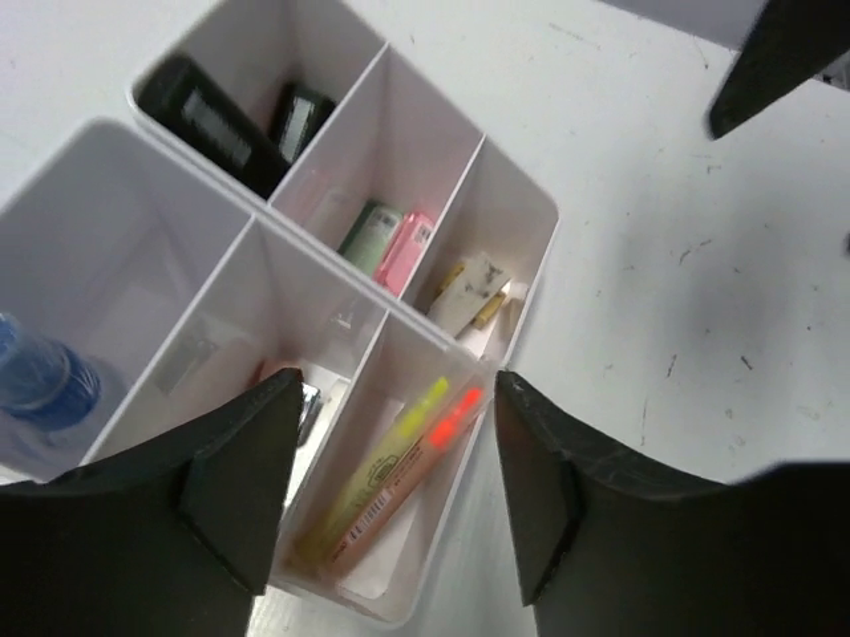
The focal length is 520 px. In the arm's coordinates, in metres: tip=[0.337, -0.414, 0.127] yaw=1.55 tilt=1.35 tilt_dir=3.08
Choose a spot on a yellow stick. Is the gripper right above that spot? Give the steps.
Yellow stick: at (347, 494)
Spot straight below the gripper: (377, 435)
Gap right in the picture ≈ -0.011 m
Gap up in the picture ≈ -0.020 m
Picture right, in the arm's axes = (cos(yaw), sin(yaw)) = (cos(1.55), sin(1.55)) = (0.021, 1.000)
Picture up, in the arm's axes = (-sin(yaw), cos(yaw)) = (-1.000, 0.021)
Move = gap right × picture right + gap up × picture up = -0.011 × (0.021, 1.000) + (-0.020) × (-1.000, 0.021) = (0.020, -0.011) m
Target = tip + move = (0.337, -0.414) + (0.020, -0.011) = (0.357, -0.425) m
Length of the move = √(0.020² + (-0.011)²) = 0.023 m
Lined up (within 0.02 m)? 0.023 ≥ 0.02, so no
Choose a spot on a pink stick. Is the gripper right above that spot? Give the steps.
Pink stick: at (423, 458)
Spot straight below the gripper: (377, 435)
Gap right in the picture ≈ 0.017 m
Gap up in the picture ≈ -0.010 m
Picture right, in the arm's axes = (cos(yaw), sin(yaw)) = (cos(1.55), sin(1.55)) = (0.021, 1.000)
Picture up, in the arm's axes = (-sin(yaw), cos(yaw)) = (-1.000, 0.021)
Move = gap right × picture right + gap up × picture up = 0.017 × (0.021, 1.000) + (-0.010) × (-1.000, 0.021) = (0.010, 0.017) m
Target = tip + move = (0.337, -0.414) + (0.010, 0.017) = (0.347, -0.397) m
Length of the move = √(0.010² + 0.017²) = 0.01972 m
Lined up (within 0.02 m)? 0.01972 < 0.02, so yes
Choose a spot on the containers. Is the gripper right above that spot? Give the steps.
Containers: at (526, 199)
Spot straight below the gripper: (377, 435)
Gap right in the picture ≈ 0.065 m
Gap up in the picture ≈ 0.112 m
Picture right, in the arm's axes = (cos(yaw), sin(yaw)) = (cos(1.55), sin(1.55)) = (0.021, 1.000)
Picture up, in the arm's axes = (-sin(yaw), cos(yaw)) = (-1.000, 0.021)
Move = gap right × picture right + gap up × picture up = 0.065 × (0.021, 1.000) + 0.112 × (-1.000, 0.021) = (-0.111, 0.067) m
Target = tip + move = (0.337, -0.414) + (-0.111, 0.067) = (0.226, -0.347) m
Length of the move = √((-0.111)² + 0.067²) = 0.130 m
Lined up (within 0.02 m)? 0.130 ≥ 0.02, so no
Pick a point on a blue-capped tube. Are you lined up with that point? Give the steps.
Blue-capped tube: at (43, 385)
Spot straight below the gripper: (377, 435)
Gap right in the picture ≈ -0.093 m
Gap up in the picture ≈ -0.007 m, after correcting for the viewing angle (in raw pixels, the point is above the landing spot)
Picture right, in the arm's axes = (cos(yaw), sin(yaw)) = (cos(1.55), sin(1.55)) = (0.021, 1.000)
Picture up, in the arm's axes = (-sin(yaw), cos(yaw)) = (-1.000, 0.021)
Move = gap right × picture right + gap up × picture up = -0.093 × (0.021, 1.000) + (-0.007) × (-1.000, 0.021) = (0.005, -0.093) m
Target = tip + move = (0.337, -0.414) + (0.005, -0.093) = (0.342, -0.507) m
Length of the move = √(0.005² + (-0.093)²) = 0.093 m
Lined up (within 0.02 m)? 0.093 ≥ 0.02, so no
